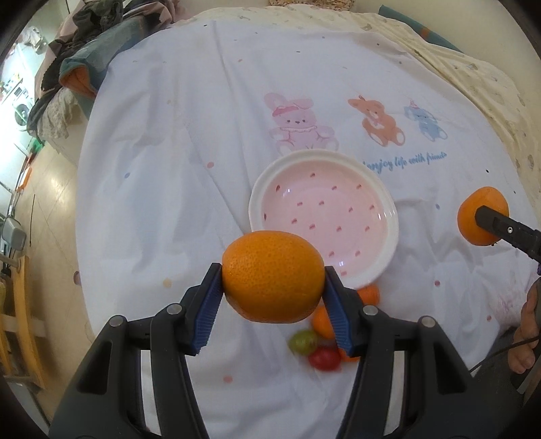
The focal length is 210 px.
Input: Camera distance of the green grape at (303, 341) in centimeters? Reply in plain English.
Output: Along the camera's viewing axis, the green grape at (303, 341) is 19 centimeters out.
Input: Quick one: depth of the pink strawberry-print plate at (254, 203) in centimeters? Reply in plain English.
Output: The camera is separated from the pink strawberry-print plate at (254, 203) by 25 centimeters.
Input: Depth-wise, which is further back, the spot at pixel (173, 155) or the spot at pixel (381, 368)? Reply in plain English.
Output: From the camera's viewpoint, the farther of the spot at pixel (173, 155) and the spot at pixel (381, 368) is the spot at pixel (173, 155).
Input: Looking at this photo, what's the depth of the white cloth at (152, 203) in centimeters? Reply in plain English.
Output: From the lens, the white cloth at (152, 203) is about 24 centimeters away.
